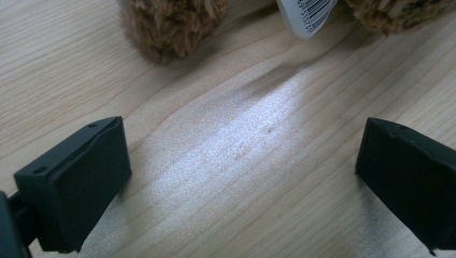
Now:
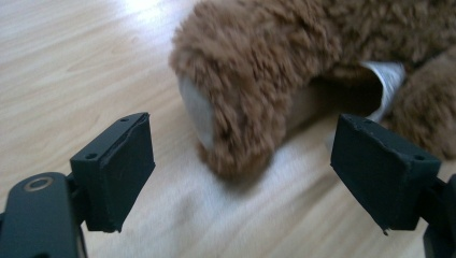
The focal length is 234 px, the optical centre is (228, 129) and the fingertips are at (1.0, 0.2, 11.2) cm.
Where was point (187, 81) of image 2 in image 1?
out of view
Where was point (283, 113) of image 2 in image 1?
out of view
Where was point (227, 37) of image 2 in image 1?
out of view
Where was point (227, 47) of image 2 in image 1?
out of view
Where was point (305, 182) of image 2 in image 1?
[257, 70]
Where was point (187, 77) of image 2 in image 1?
out of view
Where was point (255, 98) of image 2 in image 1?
out of view
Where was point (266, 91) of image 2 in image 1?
out of view
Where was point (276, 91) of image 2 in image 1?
out of view
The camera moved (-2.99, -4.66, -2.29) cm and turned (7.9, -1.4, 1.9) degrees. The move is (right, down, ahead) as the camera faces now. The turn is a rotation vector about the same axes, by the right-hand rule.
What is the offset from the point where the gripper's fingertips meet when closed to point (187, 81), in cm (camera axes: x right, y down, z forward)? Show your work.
Match in image 1: out of view, so can't triangulate
Depth ≈ 12.3 cm
Right of the camera = (x − centre x) × depth ÷ focal length = (187 − 228) × 12.3 ÷ 234 = -2.2 cm
Down from the camera = (y − centre y) × depth ÷ focal length = (81 − 129) × 12.3 ÷ 234 = -2.5 cm
Offset = (right, down, depth) − fingertips = (-2.2, -2.5, 12.3) − (1.0, 0.2, 11.2) = (-3.2, -2.7, 1.1) cm
Between the fingers? no
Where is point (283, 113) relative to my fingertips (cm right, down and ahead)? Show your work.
Match in image 1: out of view, so can't triangulate
Depth ≈ 13.6 cm
Right of the camera = (x − centre x) × depth ÷ focal length = (283 − 228) × 13.6 ÷ 234 = 3.2 cm
Down from the camera = (y − centre y) × depth ÷ focal length = (113 − 129) × 13.6 ÷ 234 = -0.9 cm
Offset = (right, down, depth) − fingertips = (3.2, -0.9, 13.6) − (1.0, 0.2, 11.2) = (2.2, -1.1, 2.4) cm
Between the fingers? no
